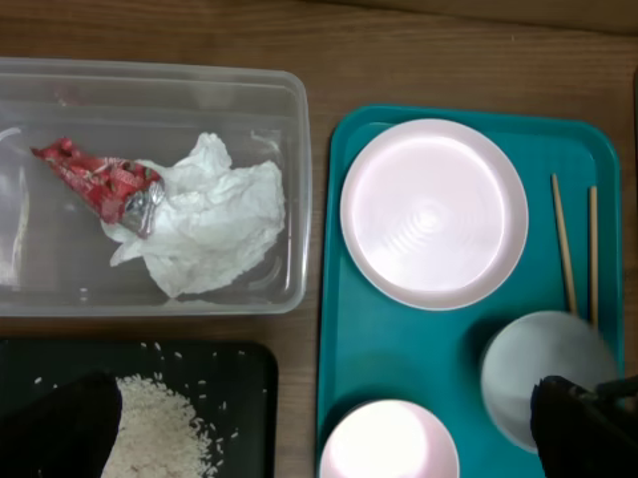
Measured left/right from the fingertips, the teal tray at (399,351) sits 7 cm to the right.
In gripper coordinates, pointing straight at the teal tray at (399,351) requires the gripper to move down.
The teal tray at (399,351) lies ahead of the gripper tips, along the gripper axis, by 26 cm.
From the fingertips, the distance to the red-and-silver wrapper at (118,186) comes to 32 cm.
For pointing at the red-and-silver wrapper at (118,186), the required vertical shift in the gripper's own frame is down.
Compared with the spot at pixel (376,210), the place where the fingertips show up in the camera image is lower.
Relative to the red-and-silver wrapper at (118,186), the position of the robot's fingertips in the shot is lower.
